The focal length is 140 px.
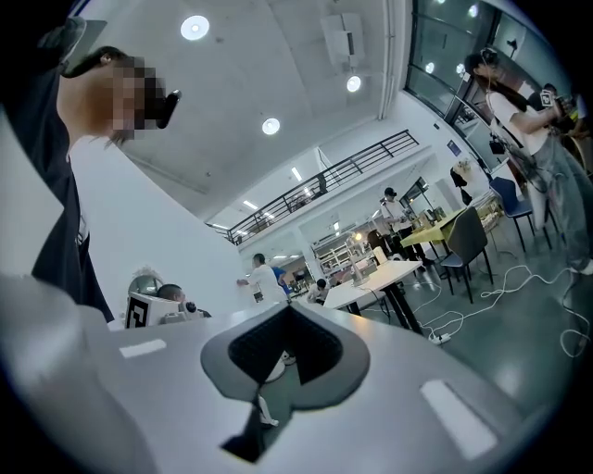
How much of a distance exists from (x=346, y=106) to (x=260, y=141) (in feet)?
11.598

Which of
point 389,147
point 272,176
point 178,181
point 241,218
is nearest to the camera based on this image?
point 389,147

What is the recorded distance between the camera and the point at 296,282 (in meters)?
8.153

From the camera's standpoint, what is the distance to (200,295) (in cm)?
148.9

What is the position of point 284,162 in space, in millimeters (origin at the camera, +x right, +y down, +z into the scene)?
(-272, -2635, 4874)

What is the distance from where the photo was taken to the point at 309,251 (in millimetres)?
3894

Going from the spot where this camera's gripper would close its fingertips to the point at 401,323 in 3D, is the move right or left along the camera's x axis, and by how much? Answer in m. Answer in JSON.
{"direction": "right", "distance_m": 1.136}

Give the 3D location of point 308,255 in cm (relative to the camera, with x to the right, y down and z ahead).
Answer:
(44.3, 63.4, 389.0)

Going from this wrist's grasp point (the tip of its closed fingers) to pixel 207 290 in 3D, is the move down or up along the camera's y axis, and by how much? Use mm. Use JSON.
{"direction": "down", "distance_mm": 702}

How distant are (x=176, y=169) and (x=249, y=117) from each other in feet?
10.357

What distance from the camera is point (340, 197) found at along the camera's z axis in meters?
3.802

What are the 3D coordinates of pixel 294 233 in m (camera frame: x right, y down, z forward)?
(0.055, 0.009, 4.106)

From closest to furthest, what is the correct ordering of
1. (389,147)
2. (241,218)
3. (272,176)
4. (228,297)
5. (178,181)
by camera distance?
(228,297) → (389,147) → (178,181) → (272,176) → (241,218)

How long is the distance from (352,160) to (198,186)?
5.863 meters

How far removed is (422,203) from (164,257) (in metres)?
8.067

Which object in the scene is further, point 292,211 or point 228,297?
point 292,211

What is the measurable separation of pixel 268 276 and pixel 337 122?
5.534m

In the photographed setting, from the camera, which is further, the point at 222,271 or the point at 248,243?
the point at 248,243

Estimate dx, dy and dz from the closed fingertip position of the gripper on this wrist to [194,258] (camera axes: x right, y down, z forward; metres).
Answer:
(-1.327, 0.292, 1.563)

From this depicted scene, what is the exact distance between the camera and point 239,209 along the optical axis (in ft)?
22.852

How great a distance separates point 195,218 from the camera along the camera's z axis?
201.6 cm

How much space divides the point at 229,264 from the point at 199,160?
13.808 ft

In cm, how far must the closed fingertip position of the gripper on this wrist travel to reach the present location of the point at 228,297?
222.4

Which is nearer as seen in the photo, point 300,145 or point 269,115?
point 269,115

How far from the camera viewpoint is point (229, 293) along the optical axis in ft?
6.438

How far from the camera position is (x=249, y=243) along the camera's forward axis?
14.823ft

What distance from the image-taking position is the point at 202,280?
5.347ft
